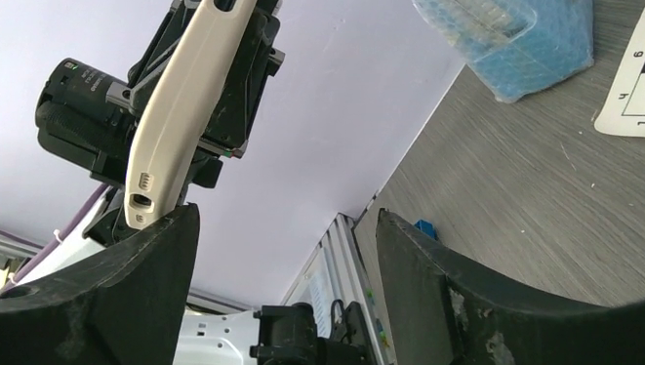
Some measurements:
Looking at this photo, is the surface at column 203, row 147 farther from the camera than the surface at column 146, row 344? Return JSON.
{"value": true}
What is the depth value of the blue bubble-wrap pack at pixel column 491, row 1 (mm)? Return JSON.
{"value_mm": 392}
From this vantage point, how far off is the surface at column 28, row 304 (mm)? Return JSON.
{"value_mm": 61}
